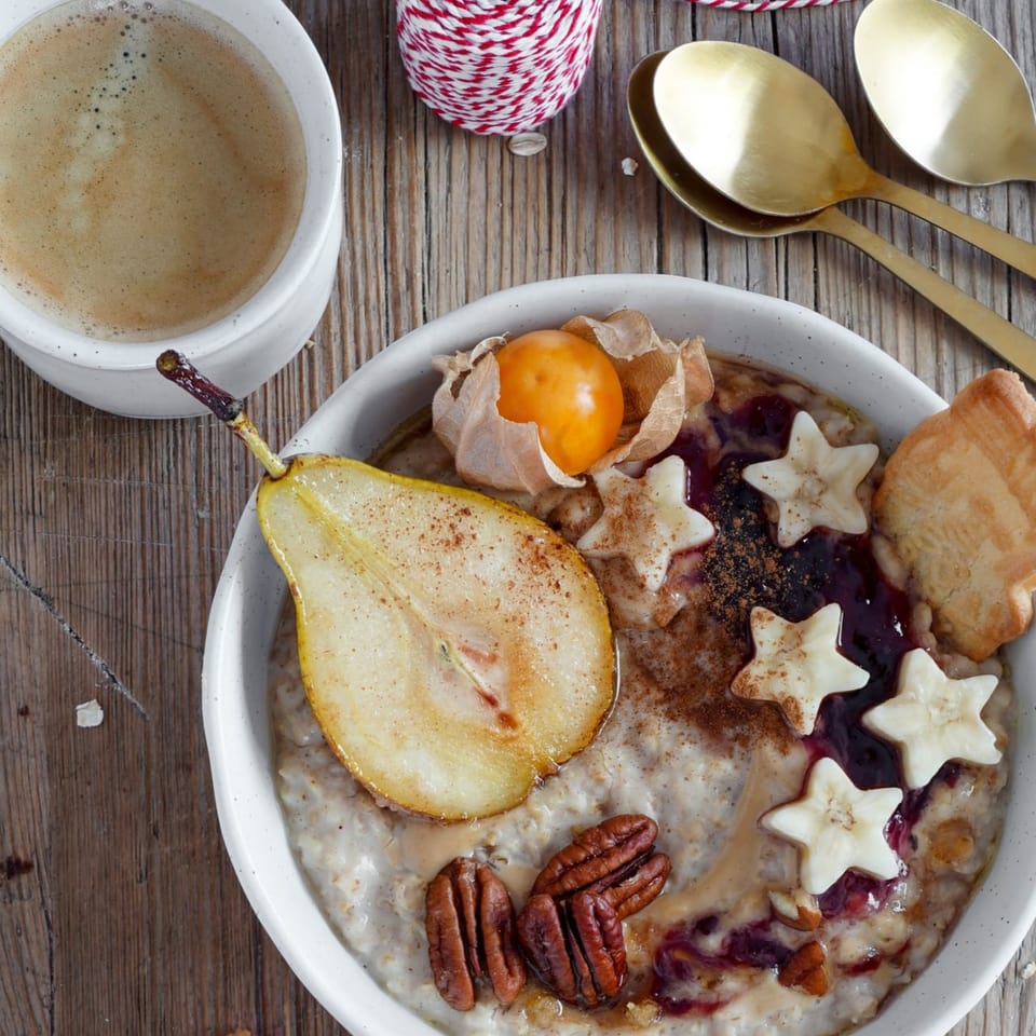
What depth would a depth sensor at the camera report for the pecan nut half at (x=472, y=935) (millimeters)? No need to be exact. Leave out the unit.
379
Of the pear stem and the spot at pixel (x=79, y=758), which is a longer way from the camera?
spot at pixel (x=79, y=758)
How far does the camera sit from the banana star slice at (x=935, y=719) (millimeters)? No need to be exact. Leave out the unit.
382
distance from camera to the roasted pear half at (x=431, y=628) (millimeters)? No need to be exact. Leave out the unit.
379
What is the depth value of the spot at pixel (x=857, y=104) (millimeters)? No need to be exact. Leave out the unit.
437
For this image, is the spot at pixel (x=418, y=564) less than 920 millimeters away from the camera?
Yes.
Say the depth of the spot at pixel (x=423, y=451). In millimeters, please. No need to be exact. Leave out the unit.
404
